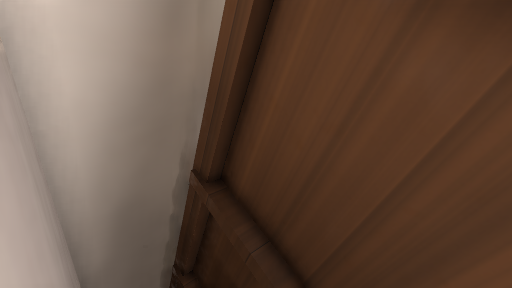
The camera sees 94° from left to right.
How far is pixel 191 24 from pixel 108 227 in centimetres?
47.1

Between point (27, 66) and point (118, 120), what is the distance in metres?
0.13

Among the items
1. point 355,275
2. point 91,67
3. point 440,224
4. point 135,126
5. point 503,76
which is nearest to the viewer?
point 503,76

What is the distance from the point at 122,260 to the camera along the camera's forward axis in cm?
66.4

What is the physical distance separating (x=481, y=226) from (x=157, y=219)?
2.131 feet

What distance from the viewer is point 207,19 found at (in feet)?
1.25

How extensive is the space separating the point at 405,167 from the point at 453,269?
0.09 metres

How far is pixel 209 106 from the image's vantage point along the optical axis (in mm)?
374

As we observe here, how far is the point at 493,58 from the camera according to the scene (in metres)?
0.16

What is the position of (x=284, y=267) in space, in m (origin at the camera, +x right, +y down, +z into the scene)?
(0.042, 0.183, 0.357)

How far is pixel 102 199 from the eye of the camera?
48.0 centimetres

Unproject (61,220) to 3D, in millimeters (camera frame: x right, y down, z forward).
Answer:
(-362, 142, 450)

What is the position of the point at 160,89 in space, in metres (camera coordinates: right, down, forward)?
(-0.161, -0.092, 0.408)

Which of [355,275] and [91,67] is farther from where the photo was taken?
[91,67]

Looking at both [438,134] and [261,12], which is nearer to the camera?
[438,134]

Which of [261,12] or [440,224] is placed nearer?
[440,224]

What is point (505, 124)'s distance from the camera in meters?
0.16

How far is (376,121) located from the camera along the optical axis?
223 mm

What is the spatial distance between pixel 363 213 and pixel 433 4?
191mm

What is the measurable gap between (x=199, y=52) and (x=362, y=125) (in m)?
0.30

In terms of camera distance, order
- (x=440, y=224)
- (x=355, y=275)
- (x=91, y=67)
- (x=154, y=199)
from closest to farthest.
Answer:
(x=440, y=224) < (x=355, y=275) < (x=91, y=67) < (x=154, y=199)

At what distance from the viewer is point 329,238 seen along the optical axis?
29.4 cm

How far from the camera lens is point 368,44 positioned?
214mm
